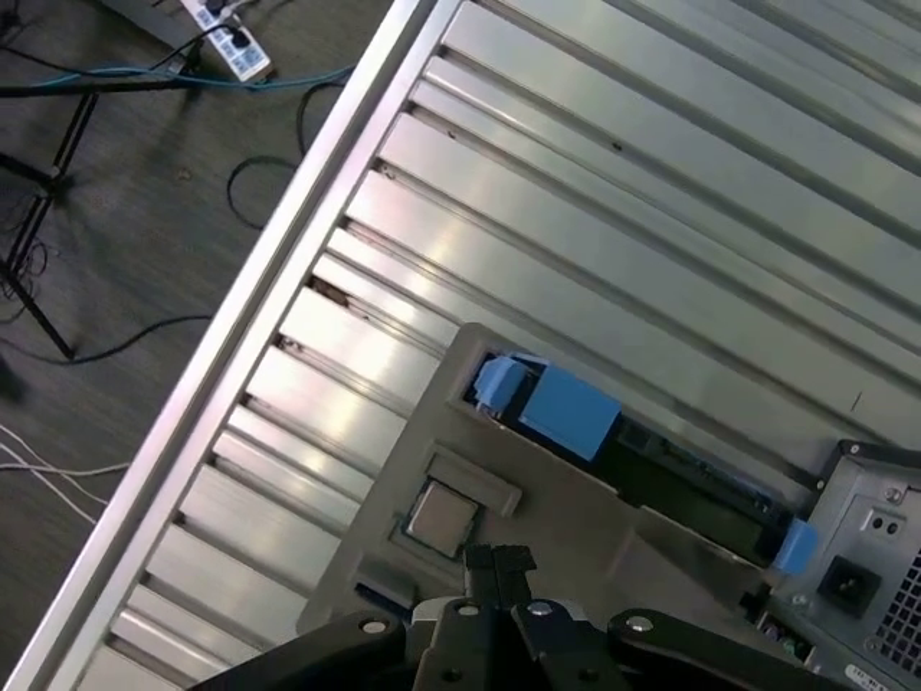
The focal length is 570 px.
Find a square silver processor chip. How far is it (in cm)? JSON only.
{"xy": [442, 514], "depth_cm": 31.8}
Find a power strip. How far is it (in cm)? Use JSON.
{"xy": [251, 64], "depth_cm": 117.8}
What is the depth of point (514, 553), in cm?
15.3
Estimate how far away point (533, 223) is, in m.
0.341
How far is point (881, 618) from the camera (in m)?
0.271
